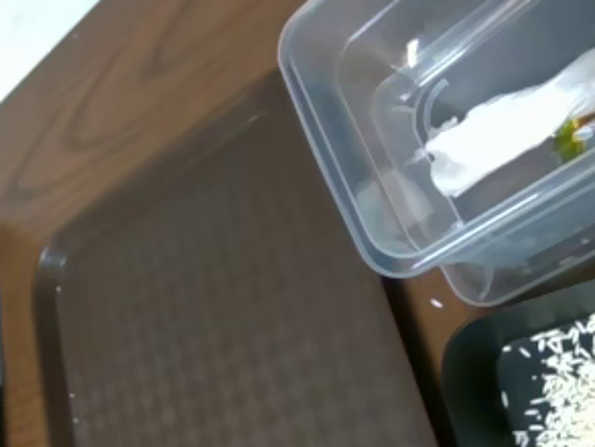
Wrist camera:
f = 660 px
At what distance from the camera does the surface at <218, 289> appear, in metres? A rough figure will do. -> 0.43
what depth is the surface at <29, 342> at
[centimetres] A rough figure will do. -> 55
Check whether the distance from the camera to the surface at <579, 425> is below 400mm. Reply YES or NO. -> YES
